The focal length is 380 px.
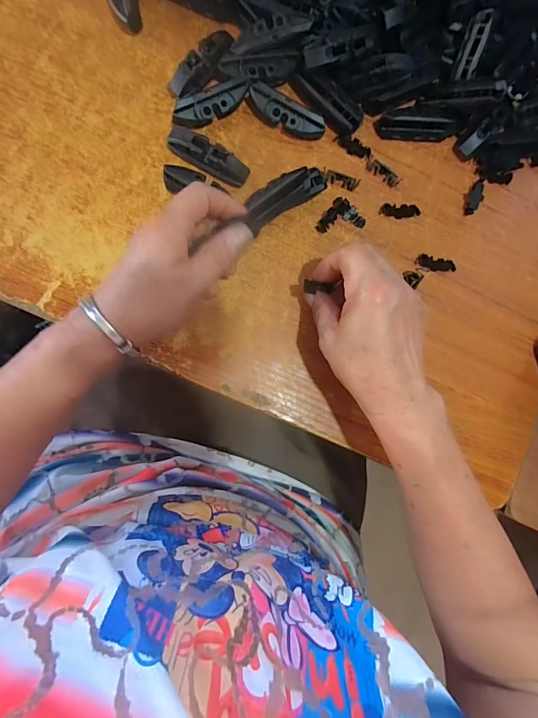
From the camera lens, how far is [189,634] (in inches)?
7.62

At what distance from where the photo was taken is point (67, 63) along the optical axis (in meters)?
0.32

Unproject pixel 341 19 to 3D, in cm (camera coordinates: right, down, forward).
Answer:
(6.4, -29.7, 33.1)

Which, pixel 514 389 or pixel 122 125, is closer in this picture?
pixel 122 125

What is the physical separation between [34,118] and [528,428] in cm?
52.3

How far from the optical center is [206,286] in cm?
26.1

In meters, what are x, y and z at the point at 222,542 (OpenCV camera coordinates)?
(-0.034, 0.136, 0.281)

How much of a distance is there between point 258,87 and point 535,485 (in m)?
0.45

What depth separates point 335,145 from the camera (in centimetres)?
35.3

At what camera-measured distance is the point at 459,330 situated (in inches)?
14.21

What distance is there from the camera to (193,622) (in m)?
0.20

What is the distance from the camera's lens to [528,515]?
0.36 metres

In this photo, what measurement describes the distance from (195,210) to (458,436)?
12.09 inches

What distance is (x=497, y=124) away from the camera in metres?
0.36

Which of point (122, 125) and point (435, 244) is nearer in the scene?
point (122, 125)

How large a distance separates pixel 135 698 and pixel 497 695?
0.746ft

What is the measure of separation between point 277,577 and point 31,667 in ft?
0.42

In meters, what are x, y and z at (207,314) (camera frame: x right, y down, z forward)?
(-0.054, -0.039, 0.330)

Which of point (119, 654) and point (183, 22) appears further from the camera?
point (183, 22)

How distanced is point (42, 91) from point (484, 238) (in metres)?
0.42

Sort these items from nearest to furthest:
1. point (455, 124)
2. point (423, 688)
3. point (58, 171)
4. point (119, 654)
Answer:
1. point (119, 654)
2. point (423, 688)
3. point (58, 171)
4. point (455, 124)

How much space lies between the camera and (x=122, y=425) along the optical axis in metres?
0.39

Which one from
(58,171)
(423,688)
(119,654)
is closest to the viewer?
(119,654)
